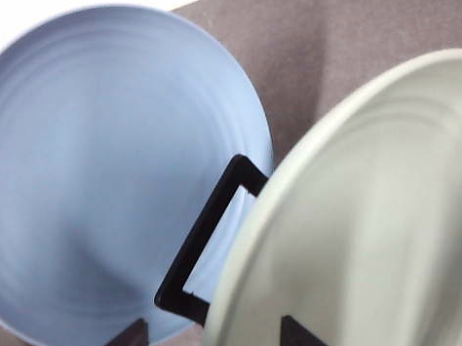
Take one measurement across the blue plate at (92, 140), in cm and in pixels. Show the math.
Real span ≈ 19.1 cm
Edge pixels: (12, 330), (179, 17)
Span in the image = √((179 - 12)² + (330 - 17)²) = 355 px
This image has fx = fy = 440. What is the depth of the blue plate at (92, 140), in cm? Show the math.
Depth = focal length × real span / span in the image = 440 × 19.1 / 355 = 23.7 cm
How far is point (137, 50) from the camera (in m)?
0.245
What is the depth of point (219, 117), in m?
0.282
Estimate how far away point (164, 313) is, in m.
0.295
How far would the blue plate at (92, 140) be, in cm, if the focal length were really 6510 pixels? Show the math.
Depth = focal length × real span / span in the image = 6510 × 19.1 / 355 = 350.3 cm
